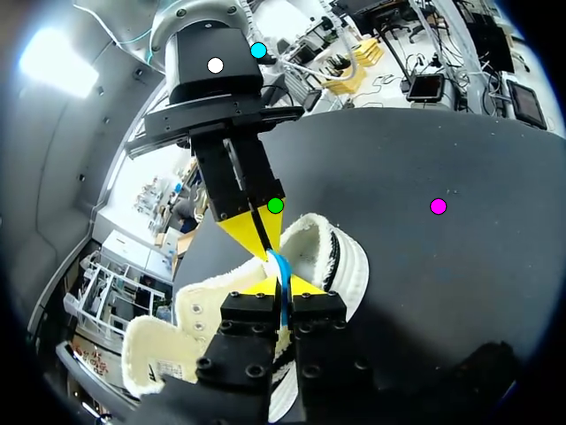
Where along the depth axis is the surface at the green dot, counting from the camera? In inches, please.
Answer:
5.0 in
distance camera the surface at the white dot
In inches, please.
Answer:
3.4 in
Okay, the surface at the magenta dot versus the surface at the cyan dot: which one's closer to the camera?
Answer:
the surface at the magenta dot
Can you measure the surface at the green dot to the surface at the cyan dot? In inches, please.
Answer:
5.9 in
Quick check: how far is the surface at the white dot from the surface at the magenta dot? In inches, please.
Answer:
7.2 in
